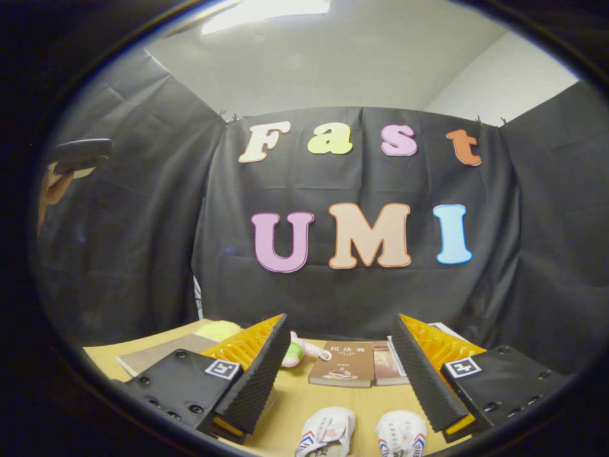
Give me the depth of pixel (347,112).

Around 44.2 in

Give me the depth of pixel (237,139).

Around 49.2 in

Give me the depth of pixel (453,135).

Around 36.0 in

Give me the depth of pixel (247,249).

Around 41.0 in

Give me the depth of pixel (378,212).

Around 36.0 in

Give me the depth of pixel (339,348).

Around 22.5 in

